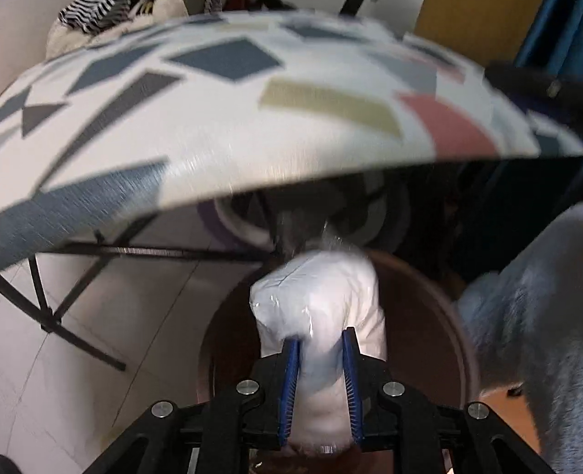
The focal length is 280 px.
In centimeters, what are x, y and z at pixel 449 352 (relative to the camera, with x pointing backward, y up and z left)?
(-24.4, -11.9, -16.5)

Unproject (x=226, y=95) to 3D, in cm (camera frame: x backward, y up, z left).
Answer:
(-15.9, 9.0, 4.3)

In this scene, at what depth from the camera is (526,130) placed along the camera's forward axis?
0.219 meters

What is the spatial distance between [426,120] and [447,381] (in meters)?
0.264

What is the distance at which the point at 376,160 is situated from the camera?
143 millimetres

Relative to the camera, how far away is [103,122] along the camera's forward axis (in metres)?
0.140

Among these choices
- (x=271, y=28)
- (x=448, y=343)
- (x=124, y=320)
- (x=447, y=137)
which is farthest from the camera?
(x=124, y=320)

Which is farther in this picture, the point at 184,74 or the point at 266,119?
the point at 184,74

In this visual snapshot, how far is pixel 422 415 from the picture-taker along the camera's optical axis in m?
0.057

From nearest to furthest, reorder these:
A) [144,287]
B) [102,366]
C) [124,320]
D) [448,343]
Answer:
[448,343] < [102,366] < [124,320] < [144,287]

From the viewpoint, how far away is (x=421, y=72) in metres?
0.250

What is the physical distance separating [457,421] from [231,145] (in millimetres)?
141

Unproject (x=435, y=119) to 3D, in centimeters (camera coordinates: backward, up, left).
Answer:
(-17.4, 8.8, -10.2)

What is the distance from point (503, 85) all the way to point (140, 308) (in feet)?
2.307

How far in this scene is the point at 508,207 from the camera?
1.589 ft

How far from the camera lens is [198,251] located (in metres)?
0.303

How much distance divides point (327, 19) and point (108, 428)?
0.949 meters

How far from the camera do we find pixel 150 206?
111 mm

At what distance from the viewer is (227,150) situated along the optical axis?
12.6 centimetres

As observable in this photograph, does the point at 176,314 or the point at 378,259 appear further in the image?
the point at 176,314

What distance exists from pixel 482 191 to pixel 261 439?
669 mm

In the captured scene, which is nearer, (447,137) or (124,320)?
(447,137)

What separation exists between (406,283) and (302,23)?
17.00 inches
